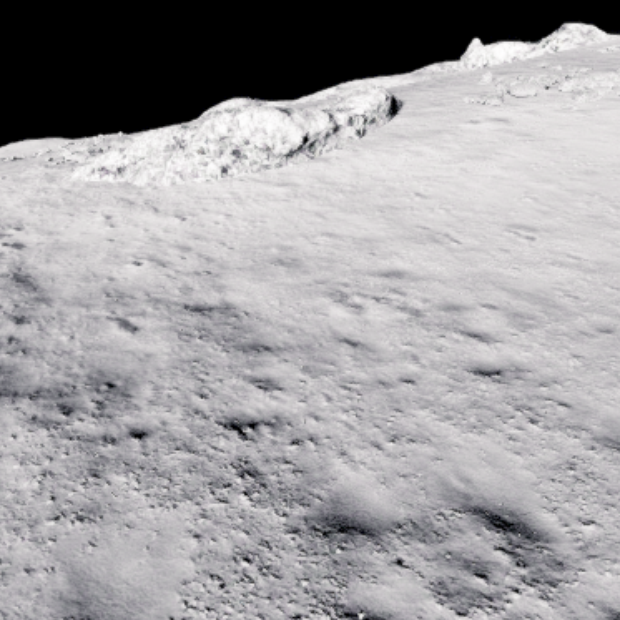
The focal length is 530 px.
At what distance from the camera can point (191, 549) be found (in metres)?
5.93

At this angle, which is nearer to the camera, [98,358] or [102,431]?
[102,431]

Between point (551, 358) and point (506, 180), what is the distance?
10.1 m

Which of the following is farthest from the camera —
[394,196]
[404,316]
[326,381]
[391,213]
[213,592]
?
[394,196]

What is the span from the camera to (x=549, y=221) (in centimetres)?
1457

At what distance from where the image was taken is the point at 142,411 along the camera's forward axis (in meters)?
8.12

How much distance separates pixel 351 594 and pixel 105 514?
9.31 ft

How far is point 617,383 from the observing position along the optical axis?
865 centimetres

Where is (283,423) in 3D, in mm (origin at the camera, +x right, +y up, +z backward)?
(-377, -1533, -7873)

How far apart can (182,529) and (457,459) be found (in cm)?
346

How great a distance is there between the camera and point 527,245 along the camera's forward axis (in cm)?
1345

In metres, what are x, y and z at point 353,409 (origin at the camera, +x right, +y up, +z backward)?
(0.64, -1.40, -8.14)

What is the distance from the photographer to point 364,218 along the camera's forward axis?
52.8ft

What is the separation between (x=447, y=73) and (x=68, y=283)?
3114 centimetres

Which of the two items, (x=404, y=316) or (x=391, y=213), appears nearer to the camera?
(x=404, y=316)

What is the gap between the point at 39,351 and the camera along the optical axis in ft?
32.6

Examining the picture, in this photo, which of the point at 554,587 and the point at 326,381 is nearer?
the point at 554,587

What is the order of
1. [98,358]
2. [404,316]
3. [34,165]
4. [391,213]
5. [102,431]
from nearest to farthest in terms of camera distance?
[102,431] < [98,358] < [404,316] < [391,213] < [34,165]

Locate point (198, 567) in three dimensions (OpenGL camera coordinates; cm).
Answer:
(-110, -248, -573)

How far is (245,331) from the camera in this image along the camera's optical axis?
10444 millimetres

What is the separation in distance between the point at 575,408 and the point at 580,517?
2201 millimetres

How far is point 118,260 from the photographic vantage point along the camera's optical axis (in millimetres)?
14507

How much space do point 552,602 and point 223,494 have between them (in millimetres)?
3551
